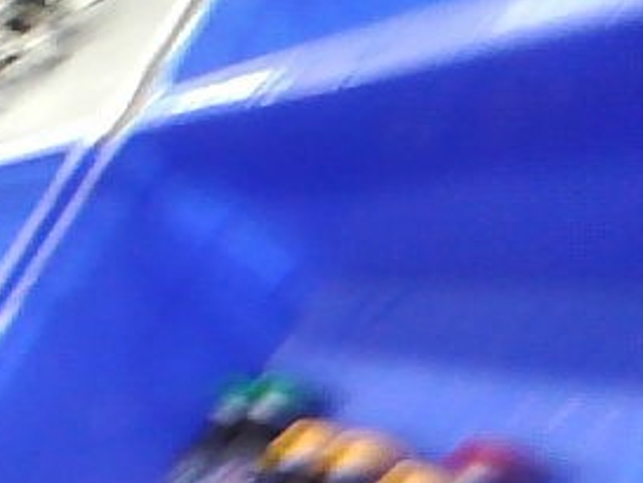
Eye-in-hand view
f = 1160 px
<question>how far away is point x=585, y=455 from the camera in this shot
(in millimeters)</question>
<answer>Estimated at 502 mm.</answer>
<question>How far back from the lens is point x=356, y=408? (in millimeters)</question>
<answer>Depth: 621 mm.</answer>
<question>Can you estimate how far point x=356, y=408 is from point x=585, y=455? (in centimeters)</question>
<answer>~14.9 cm</answer>
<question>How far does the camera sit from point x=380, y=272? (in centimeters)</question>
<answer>I'd say 65.1 cm.</answer>
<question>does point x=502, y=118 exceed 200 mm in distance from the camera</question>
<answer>Yes</answer>
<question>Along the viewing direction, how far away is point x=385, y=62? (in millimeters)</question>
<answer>Roughly 480 mm from the viewpoint.</answer>
